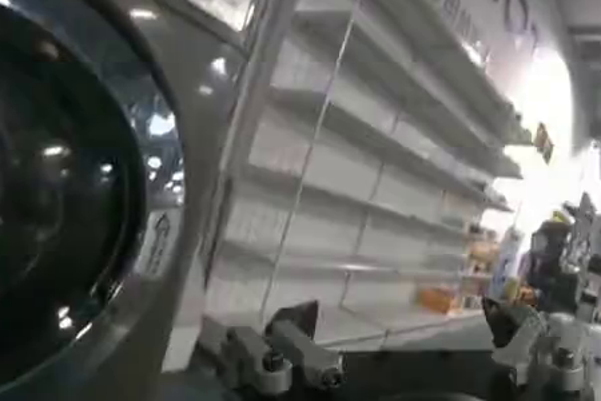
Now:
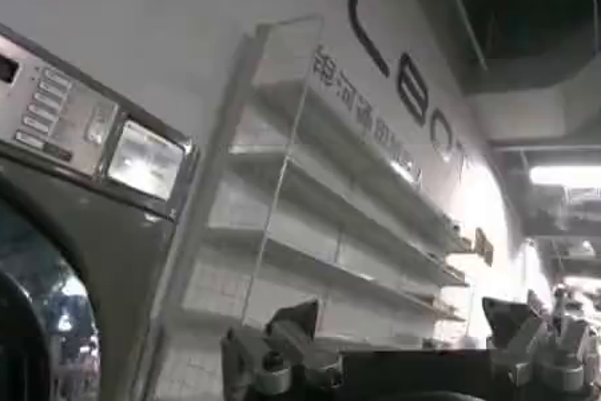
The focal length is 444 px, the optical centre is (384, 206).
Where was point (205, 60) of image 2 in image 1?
out of view
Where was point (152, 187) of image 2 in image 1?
[226, 15]
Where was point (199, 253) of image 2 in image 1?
[263, 111]
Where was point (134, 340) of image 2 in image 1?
[211, 162]
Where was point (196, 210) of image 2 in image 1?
[261, 66]
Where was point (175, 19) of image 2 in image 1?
out of view
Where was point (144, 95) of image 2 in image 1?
out of view
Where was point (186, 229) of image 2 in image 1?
[251, 83]
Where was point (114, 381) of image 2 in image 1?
[195, 195]
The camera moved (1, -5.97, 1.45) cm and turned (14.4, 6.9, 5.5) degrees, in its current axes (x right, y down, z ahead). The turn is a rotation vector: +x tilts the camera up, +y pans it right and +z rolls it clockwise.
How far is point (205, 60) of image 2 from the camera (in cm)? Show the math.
Match in image 1: out of view, so can't triangulate
Estimated depth ≈ 181.0 cm
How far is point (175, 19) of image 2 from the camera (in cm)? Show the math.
Match in image 1: out of view, so can't triangulate
Estimated depth ≈ 168.3 cm
